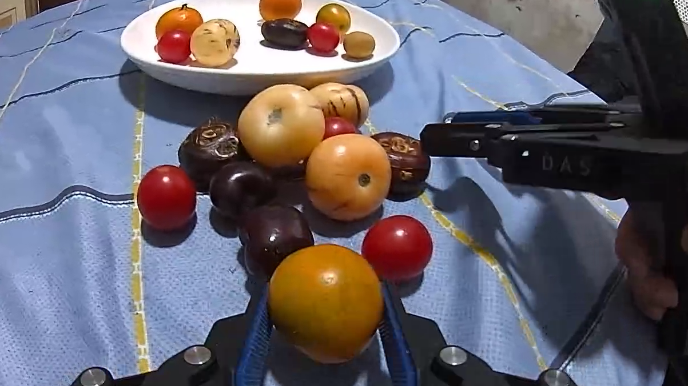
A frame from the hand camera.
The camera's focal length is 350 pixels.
The blue cloth at pixel (54, 245) lies at a distance from the orange tomato at pixel (323, 289) of about 0.145 metres.
A gripper closing on the orange tomato at pixel (323, 289) needs an opening of about 0.036 metres.
Checking the white plate at pixel (307, 73) against the orange tomato at pixel (323, 289), the farther from the camera turns out to be the white plate.
